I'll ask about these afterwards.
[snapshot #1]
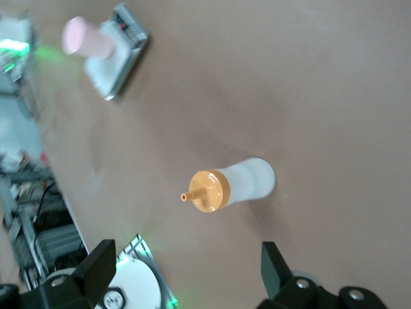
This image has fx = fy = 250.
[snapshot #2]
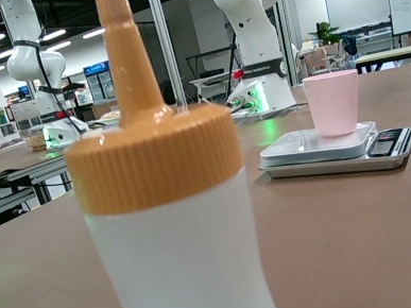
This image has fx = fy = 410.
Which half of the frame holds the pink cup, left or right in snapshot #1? Left
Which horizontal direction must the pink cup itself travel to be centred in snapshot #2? Left
